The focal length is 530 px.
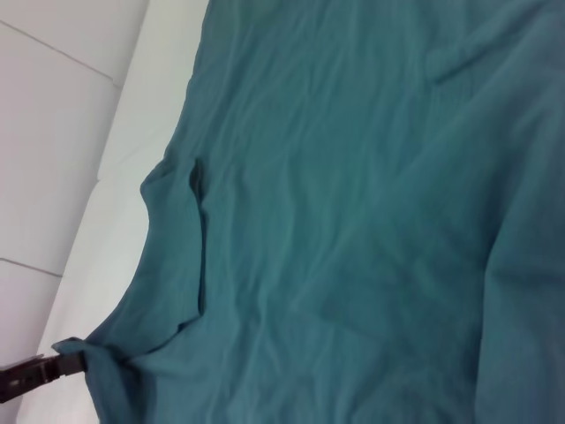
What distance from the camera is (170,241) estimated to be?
518mm

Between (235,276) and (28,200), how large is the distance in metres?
0.651

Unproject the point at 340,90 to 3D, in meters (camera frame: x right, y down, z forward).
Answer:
(0.038, -0.089, 0.384)

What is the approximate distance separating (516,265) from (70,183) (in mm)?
887

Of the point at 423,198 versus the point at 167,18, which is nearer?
the point at 423,198

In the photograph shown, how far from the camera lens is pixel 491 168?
0.243m

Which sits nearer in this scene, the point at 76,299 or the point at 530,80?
the point at 530,80

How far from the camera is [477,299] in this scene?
8.95 inches

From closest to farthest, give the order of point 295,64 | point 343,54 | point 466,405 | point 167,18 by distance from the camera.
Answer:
point 466,405 → point 343,54 → point 295,64 → point 167,18

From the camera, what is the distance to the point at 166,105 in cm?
74.7

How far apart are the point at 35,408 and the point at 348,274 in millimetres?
635

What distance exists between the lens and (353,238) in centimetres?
27.9

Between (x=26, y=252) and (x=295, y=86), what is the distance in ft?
2.157

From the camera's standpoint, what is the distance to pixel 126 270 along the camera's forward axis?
0.638 metres

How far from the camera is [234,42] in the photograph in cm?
59.3

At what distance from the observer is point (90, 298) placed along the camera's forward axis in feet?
2.343

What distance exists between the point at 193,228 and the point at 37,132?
58.5 cm

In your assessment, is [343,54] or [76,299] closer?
[343,54]

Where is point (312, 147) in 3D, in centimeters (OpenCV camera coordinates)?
(1.8, -4.8, 38.5)

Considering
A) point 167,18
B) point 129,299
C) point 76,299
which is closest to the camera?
point 129,299

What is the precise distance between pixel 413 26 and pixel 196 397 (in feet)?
0.950

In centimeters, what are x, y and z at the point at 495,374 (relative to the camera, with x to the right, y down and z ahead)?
(7.9, 6.0, 20.4)

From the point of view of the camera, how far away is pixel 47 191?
93.4 cm
